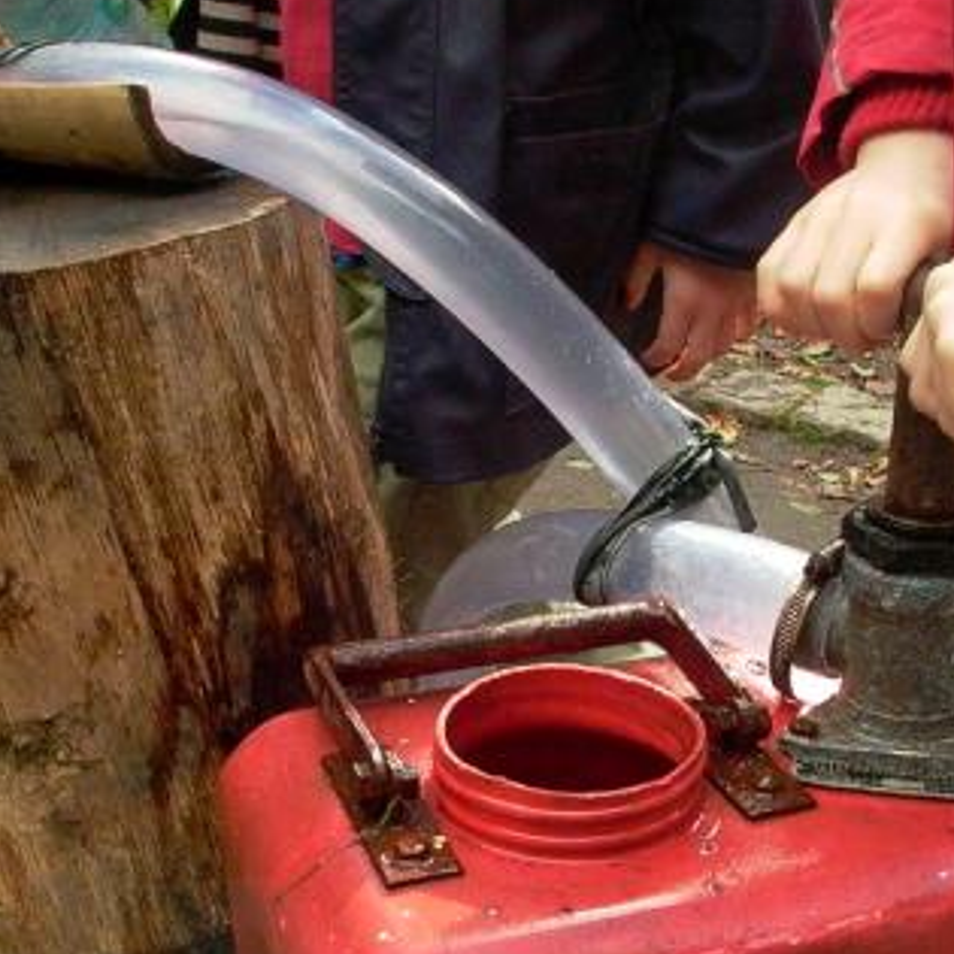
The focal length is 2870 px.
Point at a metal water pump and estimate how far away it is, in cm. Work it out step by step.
Pixel: (910, 622)
Opposite edges: (873, 791), (922, 277)
Size in pixels = sqrt((922 - 873)^2 + (791 - 277)^2) = 516 px
Real size: about 20.0 cm
Distance = focal length * real size / size in pixels = 2870 * 20.0 / 516 = 111.2 cm
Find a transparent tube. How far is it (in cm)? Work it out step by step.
Pixel: (407, 240)
Opposite edges: (49, 46), (728, 513)
Size in pixels = sqrt((728 - 49)^2 + (513 - 46)^2) = 824 px
Real size: about 38.3 cm
Distance = focal length * real size / size in pixels = 2870 * 38.3 / 824 = 133.4 cm
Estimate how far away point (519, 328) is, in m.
1.356
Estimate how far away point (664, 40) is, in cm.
160.5
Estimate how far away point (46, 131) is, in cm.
127.1
